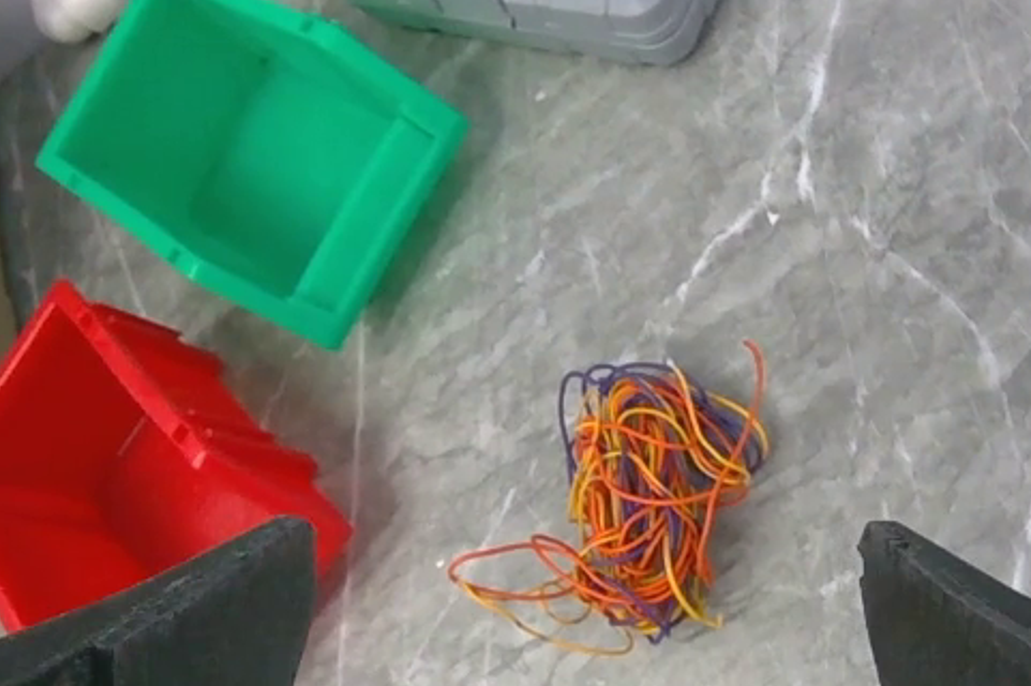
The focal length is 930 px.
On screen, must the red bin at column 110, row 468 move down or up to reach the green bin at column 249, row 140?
up
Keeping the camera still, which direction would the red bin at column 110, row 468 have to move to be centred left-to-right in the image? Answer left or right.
right
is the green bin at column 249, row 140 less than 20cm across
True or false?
true
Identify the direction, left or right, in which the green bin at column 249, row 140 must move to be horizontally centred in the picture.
right
